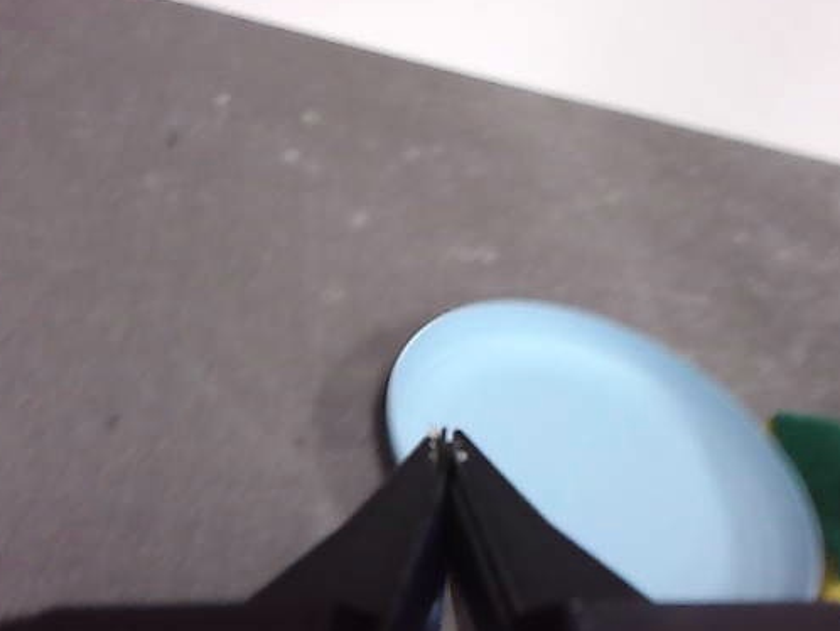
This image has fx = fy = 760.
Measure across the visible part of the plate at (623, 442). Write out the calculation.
Real span ≈ 20.6 cm
Edge pixels: (413, 337), (822, 563)
Apparent span = √((822 - 413)² + (563 - 337)²) = 467 px
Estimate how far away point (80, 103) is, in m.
0.495
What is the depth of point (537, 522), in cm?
9.7
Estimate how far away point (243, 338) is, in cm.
36.4
